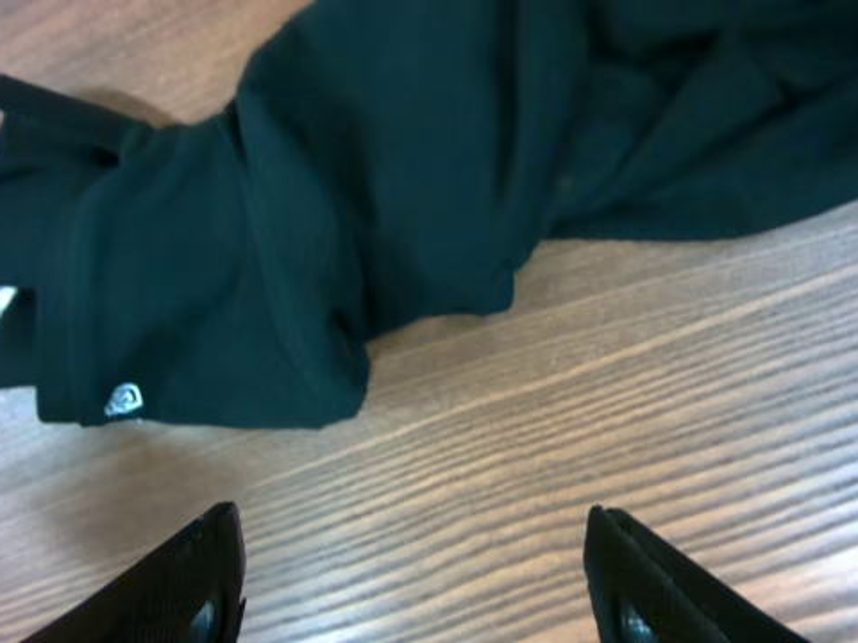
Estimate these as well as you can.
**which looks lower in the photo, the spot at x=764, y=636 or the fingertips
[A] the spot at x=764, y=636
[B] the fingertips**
A

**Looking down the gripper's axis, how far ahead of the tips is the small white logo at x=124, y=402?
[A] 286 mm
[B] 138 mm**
B

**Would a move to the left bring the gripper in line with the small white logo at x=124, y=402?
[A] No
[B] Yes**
B

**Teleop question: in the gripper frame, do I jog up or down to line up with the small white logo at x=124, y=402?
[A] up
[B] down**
B

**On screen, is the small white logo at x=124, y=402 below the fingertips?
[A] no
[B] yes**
A

